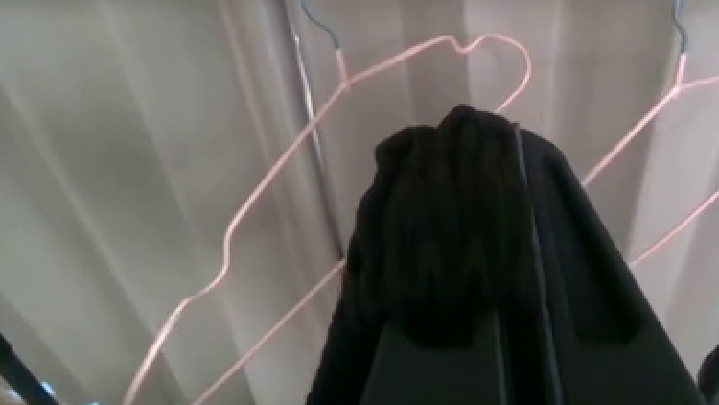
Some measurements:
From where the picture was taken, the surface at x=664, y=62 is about 626 mm away.
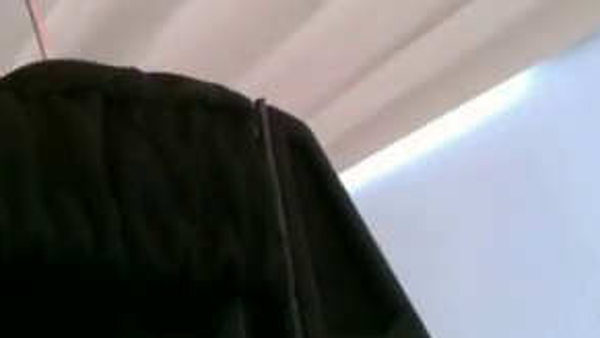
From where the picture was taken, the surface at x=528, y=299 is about 1172 mm away.
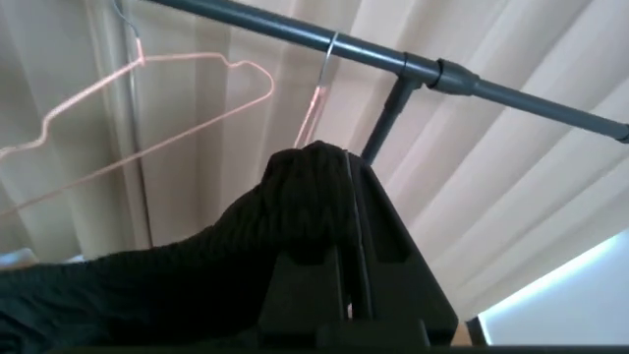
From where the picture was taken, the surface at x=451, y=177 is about 865 mm away.
